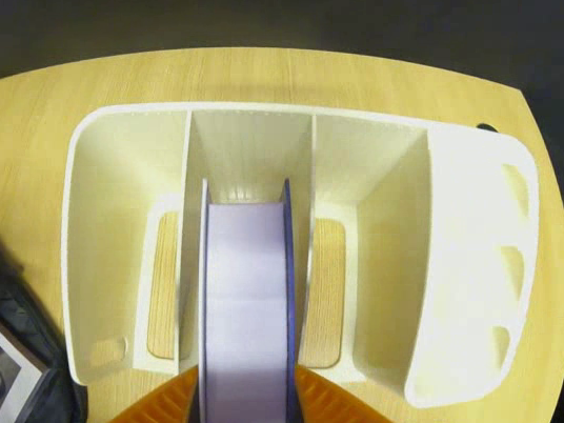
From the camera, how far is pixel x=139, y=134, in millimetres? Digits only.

221

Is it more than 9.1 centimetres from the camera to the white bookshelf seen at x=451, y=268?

Yep

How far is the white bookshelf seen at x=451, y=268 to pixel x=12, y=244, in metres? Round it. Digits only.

0.47

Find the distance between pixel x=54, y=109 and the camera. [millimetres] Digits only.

402

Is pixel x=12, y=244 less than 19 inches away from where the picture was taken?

Yep

